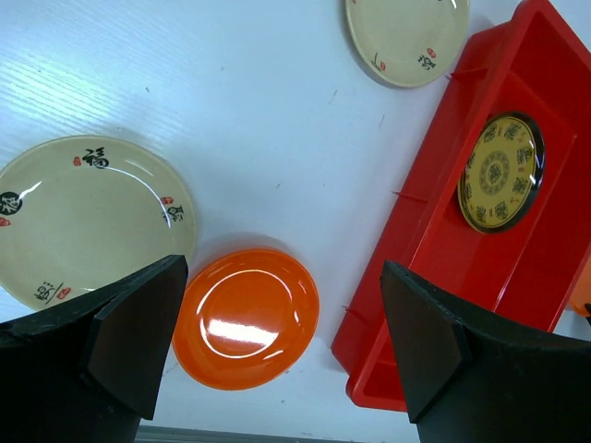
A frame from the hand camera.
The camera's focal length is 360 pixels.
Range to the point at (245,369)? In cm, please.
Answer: about 37.5 centimetres
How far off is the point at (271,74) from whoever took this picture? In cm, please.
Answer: about 32.7 centimetres
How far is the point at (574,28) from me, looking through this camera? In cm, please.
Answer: about 47.5 centimetres
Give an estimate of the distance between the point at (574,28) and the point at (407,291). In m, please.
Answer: about 0.568 metres
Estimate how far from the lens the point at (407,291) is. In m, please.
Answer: about 0.112 metres
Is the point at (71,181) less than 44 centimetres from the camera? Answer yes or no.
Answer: yes
